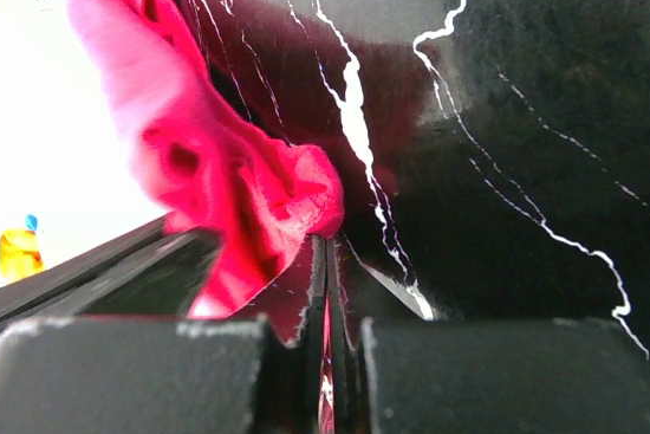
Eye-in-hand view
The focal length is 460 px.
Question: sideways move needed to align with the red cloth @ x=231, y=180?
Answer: left by 1.2 in

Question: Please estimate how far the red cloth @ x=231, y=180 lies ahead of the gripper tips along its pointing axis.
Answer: approximately 0.5 in

